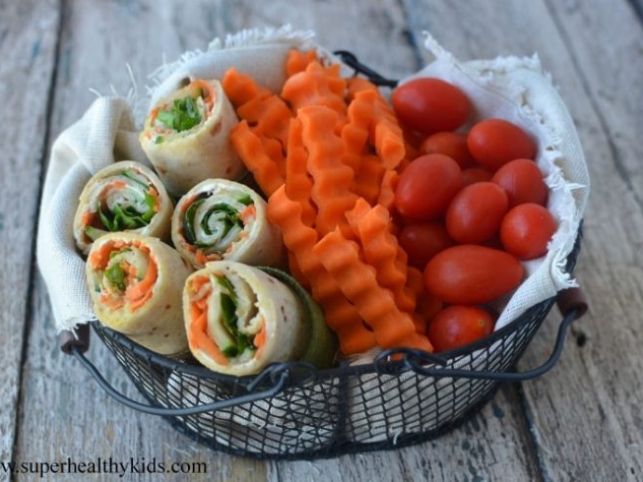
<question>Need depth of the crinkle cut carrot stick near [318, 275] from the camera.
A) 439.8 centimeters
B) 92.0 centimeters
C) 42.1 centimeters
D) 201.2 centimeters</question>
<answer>C</answer>
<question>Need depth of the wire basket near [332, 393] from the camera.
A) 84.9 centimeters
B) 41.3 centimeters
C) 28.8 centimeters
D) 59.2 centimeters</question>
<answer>B</answer>
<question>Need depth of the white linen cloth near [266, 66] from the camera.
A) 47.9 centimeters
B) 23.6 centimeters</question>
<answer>A</answer>
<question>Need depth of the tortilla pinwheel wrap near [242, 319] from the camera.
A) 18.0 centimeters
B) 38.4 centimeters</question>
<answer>B</answer>
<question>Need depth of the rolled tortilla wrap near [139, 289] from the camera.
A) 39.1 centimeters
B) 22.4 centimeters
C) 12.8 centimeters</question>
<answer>A</answer>
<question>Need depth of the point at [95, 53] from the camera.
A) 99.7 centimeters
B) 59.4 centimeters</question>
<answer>B</answer>
